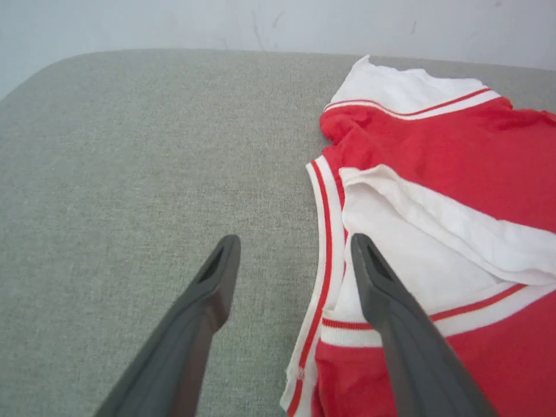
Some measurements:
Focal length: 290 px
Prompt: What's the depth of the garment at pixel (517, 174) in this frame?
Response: Roughly 194 millimetres

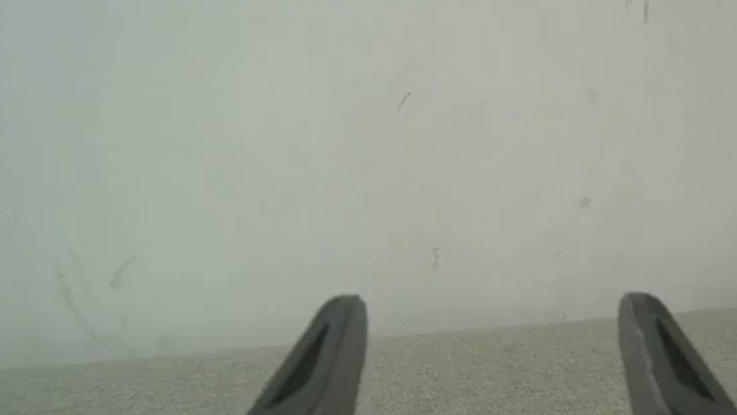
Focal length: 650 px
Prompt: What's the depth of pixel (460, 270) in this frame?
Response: Roughly 536 millimetres

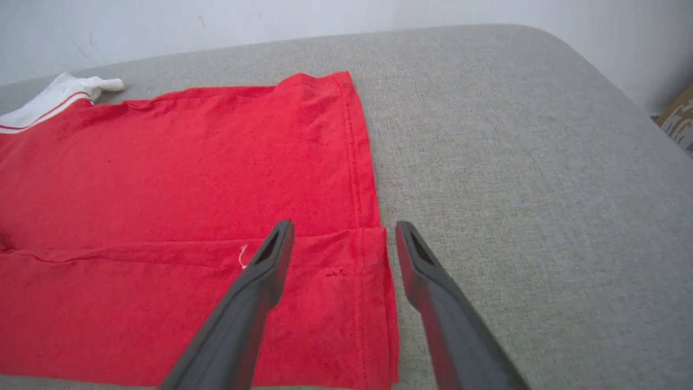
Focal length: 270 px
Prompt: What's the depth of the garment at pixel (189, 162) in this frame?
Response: Roughly 216 millimetres

